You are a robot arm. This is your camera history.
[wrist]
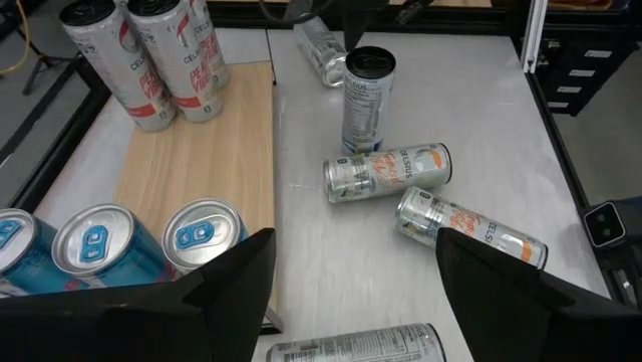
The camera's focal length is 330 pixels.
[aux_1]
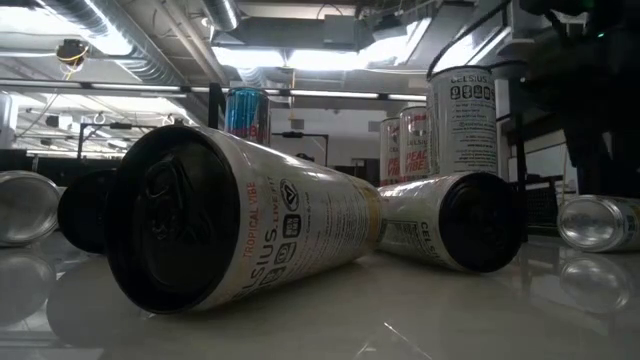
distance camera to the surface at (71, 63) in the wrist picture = 75.6 in
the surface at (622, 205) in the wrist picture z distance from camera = 14.2 in
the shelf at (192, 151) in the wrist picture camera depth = 16.8 in
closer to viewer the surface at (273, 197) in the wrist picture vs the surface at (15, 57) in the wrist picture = the surface at (273, 197) in the wrist picture
